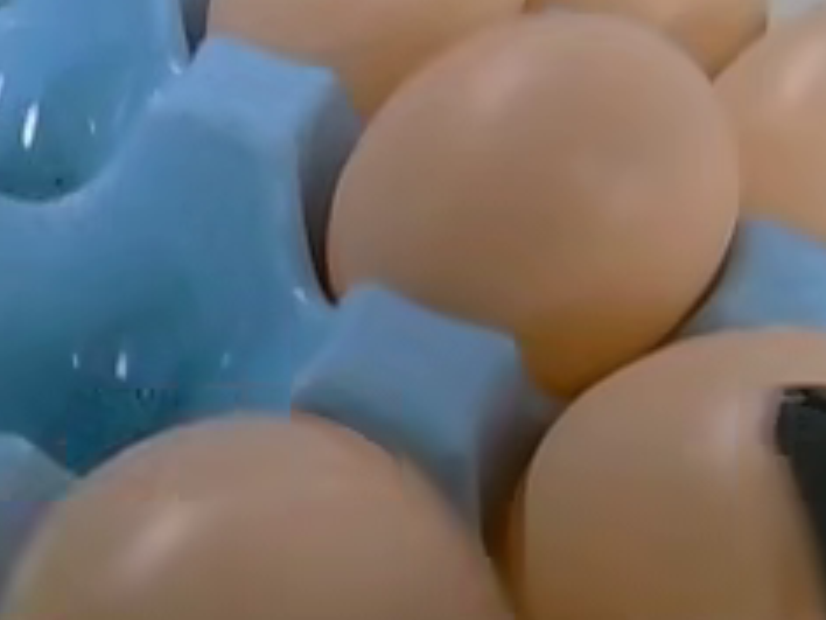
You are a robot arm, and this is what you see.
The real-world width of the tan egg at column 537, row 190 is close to 41 mm.
